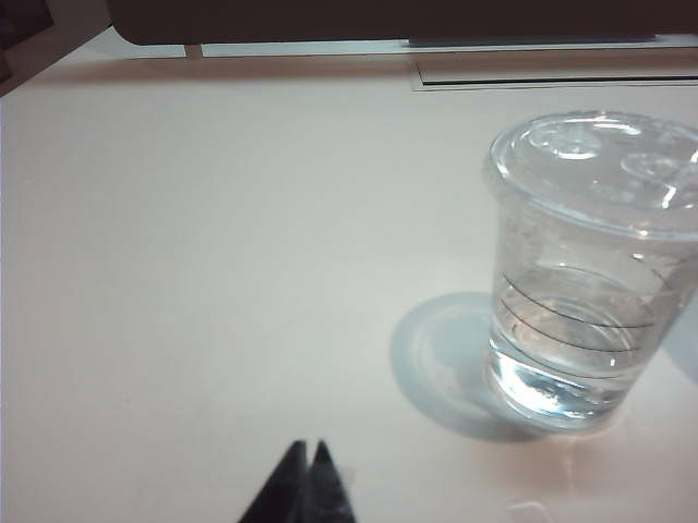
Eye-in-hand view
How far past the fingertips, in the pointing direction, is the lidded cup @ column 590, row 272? about 3.3 in
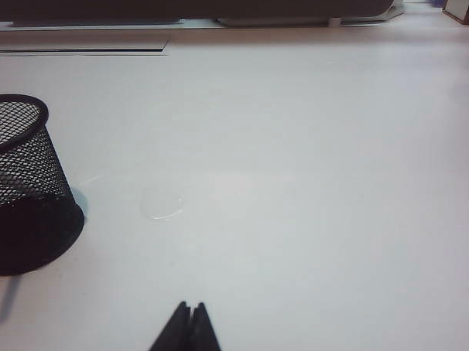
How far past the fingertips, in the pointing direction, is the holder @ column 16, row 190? about 5.1 in
